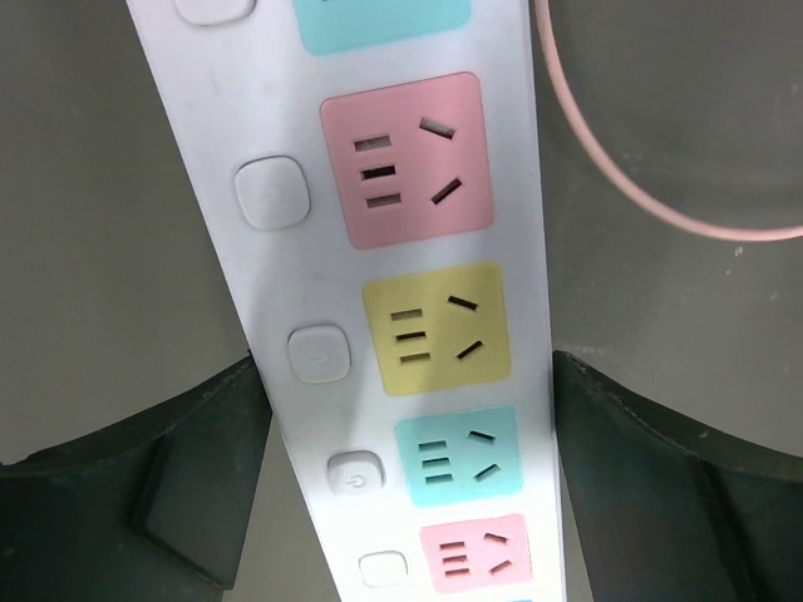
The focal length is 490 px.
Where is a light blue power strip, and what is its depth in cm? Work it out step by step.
Pixel: (333, 25)
Opposite edges: (300, 27), (456, 27)
Apparent size = 456 − 300 = 156 px
Real size ≈ 3.0 cm
Distance from the camera = focal length × real size ÷ apparent size = 490 × 3.0 ÷ 156 = 9.4 cm
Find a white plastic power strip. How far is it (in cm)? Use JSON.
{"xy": [374, 220], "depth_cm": 11.4}
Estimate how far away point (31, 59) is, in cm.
13.3
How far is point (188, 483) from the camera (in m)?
0.091
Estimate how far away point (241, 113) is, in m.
0.102
